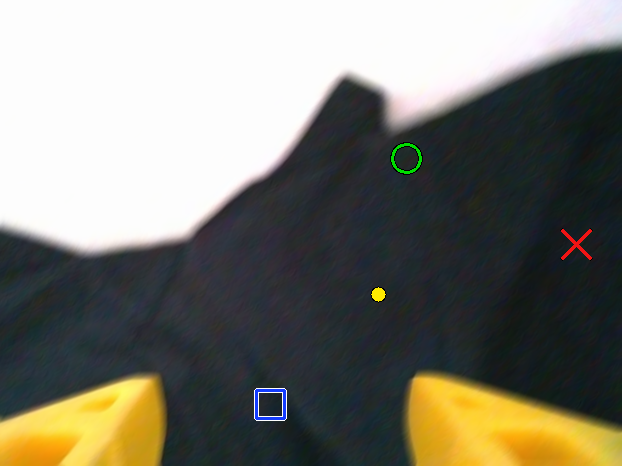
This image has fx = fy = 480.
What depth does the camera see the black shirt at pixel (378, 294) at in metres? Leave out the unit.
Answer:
0.203
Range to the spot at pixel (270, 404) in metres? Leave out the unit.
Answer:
0.210
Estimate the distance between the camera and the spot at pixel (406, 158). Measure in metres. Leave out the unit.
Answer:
0.201
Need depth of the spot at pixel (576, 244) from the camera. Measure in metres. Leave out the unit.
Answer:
0.188
